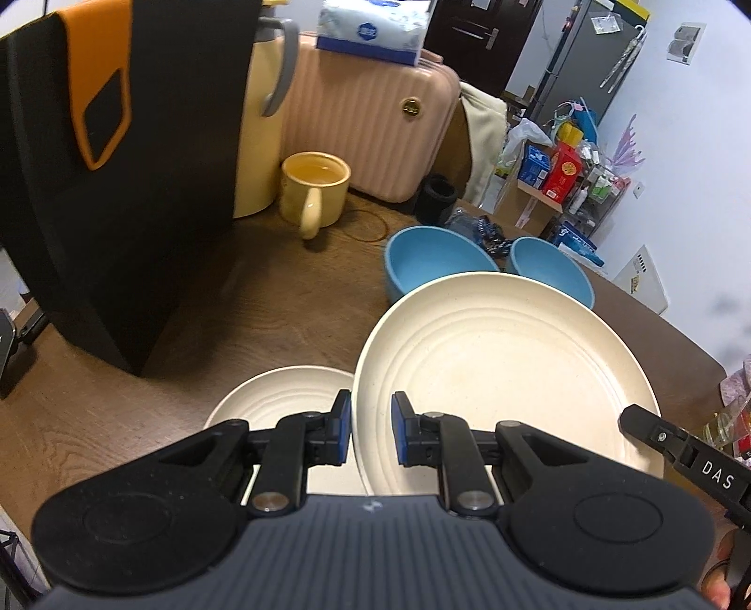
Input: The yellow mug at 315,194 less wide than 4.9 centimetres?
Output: nope
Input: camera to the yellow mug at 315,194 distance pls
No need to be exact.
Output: 42 centimetres
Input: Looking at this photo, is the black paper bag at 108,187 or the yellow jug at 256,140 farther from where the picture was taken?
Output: the yellow jug
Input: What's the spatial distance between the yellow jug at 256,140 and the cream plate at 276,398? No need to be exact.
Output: 31 centimetres
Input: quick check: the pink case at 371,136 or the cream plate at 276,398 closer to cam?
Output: the cream plate
